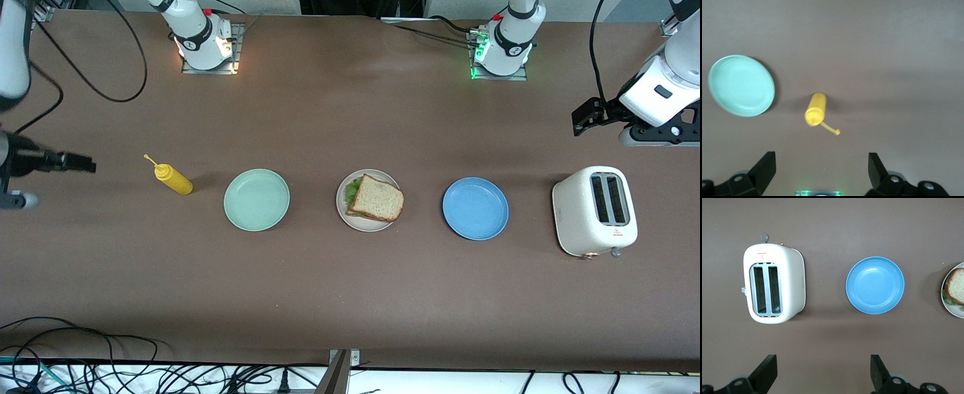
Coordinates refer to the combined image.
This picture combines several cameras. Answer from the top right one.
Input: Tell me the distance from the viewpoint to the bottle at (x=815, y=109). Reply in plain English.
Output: The bottle at (x=815, y=109) has a depth from the camera of 15.1in.
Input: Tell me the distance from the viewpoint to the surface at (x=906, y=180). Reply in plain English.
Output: The surface at (x=906, y=180) has a depth from the camera of 26.0in.
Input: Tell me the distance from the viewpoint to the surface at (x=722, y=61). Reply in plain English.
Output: The surface at (x=722, y=61) has a depth from the camera of 18.4in.
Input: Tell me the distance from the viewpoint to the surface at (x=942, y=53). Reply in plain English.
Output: The surface at (x=942, y=53) has a depth from the camera of 19.1in.
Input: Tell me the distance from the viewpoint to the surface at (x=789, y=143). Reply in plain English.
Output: The surface at (x=789, y=143) has a depth from the camera of 23.4in.
